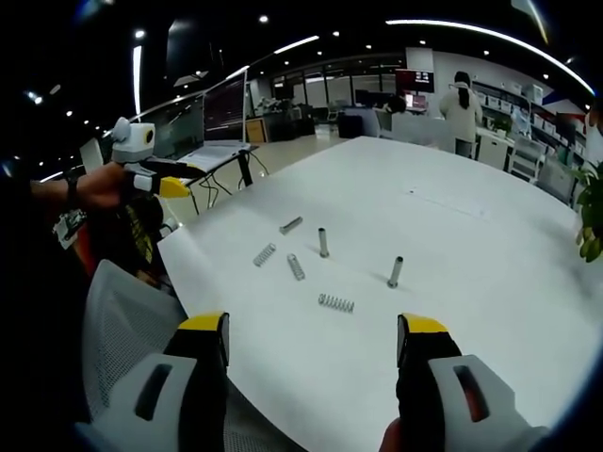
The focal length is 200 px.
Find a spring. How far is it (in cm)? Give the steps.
Pixel: (270, 249)
Endpoints: (255, 265), (274, 244)
Size in pixels = sqrt((274 - 255)**2 + (265 - 244)**2) = 28 px
Real size ~ 5.6 cm
Depth = focal length * real size / size in pixels = 200 * 5.6 / 28 = 40.0 cm
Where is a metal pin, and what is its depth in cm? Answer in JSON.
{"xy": [392, 282], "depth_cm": 28.0}
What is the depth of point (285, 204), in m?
0.526
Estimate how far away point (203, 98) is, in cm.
61.5
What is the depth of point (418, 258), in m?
0.318
